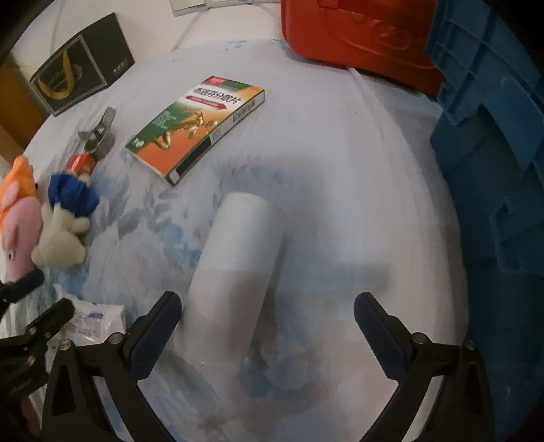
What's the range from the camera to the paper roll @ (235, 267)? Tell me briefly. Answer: From the lens, the paper roll @ (235, 267) is about 11.0 cm away.
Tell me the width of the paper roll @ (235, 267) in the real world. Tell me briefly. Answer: The width of the paper roll @ (235, 267) is 4.2 cm.
